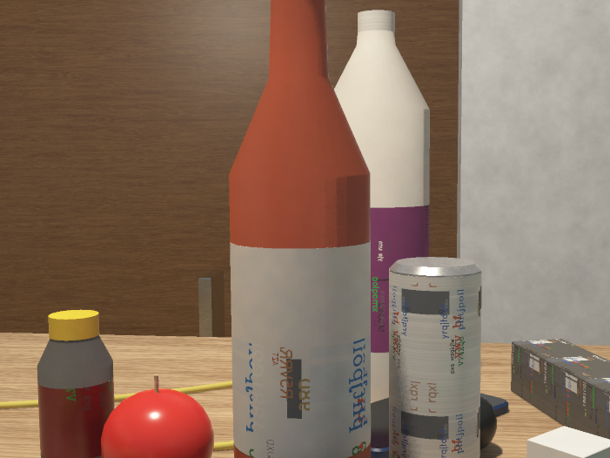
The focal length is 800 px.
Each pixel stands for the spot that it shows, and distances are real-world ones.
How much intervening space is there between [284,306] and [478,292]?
0.118 m

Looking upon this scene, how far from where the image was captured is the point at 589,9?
5.676 feet

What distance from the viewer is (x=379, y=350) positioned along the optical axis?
63.4 centimetres

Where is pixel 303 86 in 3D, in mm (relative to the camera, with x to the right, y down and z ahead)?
(-1, -73, 408)

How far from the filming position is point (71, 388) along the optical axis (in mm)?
477

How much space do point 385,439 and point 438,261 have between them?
14.0cm

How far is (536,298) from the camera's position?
1.801 meters

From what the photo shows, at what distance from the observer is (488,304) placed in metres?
1.817

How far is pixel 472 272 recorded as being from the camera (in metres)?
0.444

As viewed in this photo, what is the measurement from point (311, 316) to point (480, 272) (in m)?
0.112

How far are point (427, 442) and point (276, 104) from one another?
8.06 inches

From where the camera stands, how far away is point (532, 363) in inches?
24.51

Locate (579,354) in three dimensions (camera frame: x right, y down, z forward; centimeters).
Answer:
(21.0, 9.6, 61.2)

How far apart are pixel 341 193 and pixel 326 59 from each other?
74 millimetres

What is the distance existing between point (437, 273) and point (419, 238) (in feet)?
0.670

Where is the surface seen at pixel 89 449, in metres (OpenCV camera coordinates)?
(-0.130, 0.133, 0.483)

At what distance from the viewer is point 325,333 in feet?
1.320

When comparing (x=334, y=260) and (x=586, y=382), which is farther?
(x=586, y=382)

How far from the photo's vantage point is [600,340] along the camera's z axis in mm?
1791
